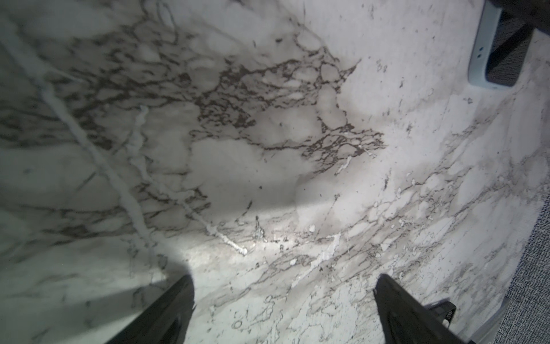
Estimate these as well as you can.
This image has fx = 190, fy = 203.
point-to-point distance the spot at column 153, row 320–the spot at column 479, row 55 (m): 0.259
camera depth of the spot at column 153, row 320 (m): 0.065
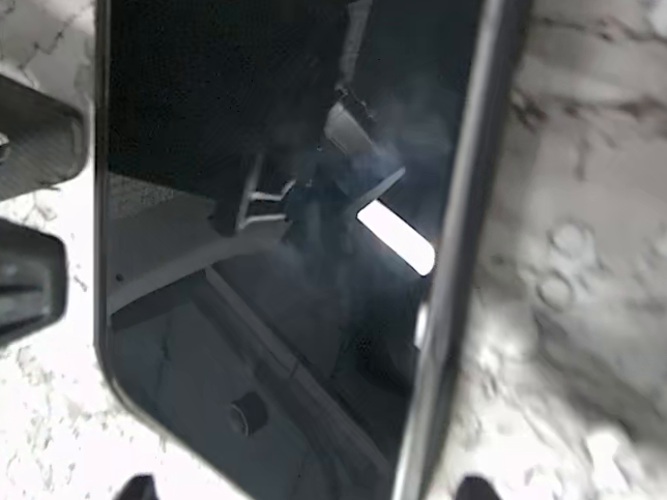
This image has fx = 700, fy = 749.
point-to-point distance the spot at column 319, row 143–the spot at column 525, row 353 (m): 0.044
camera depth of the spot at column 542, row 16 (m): 0.093
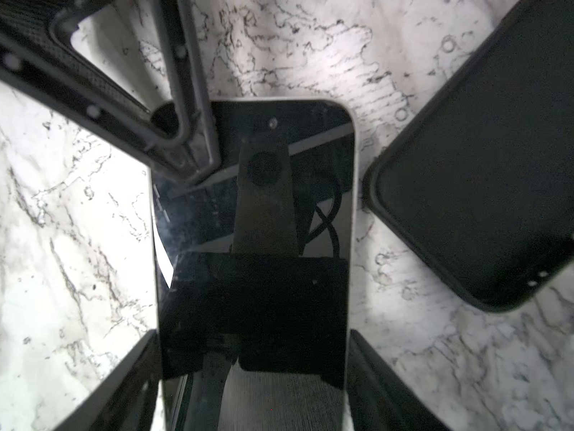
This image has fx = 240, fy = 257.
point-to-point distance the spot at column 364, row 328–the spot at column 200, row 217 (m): 0.085
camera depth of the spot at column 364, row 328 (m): 0.114
